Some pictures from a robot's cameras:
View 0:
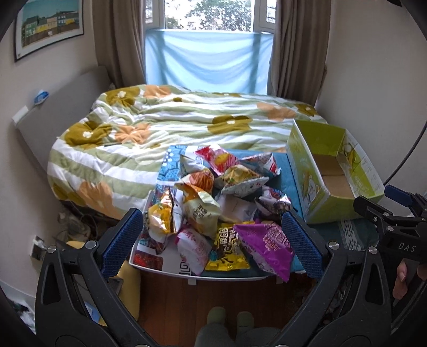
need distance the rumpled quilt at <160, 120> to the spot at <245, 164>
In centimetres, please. Roughly 81.7 cm.
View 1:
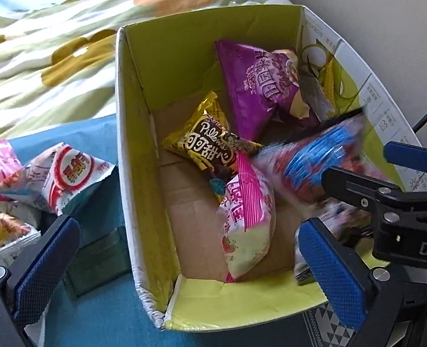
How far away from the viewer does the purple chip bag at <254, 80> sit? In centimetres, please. Roughly 28.7 cm.
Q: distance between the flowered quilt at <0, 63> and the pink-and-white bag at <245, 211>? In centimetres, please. Roughly 98.8 cm.
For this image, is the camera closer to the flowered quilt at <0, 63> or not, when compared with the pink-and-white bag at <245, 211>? Nope.
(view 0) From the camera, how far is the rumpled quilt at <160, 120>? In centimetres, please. Roughly 105.2 cm.
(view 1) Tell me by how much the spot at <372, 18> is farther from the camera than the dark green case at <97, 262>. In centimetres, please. Roughly 39.4 cm.
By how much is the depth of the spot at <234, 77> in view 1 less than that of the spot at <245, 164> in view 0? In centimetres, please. 13.9 cm.
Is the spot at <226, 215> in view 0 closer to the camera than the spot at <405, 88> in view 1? Yep.
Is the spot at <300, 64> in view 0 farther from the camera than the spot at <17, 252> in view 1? Yep.
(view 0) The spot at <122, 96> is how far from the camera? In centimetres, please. Roughly 107.9 cm.
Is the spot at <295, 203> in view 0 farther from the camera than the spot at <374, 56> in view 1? Nope.
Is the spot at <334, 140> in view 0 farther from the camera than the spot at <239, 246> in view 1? Yep.
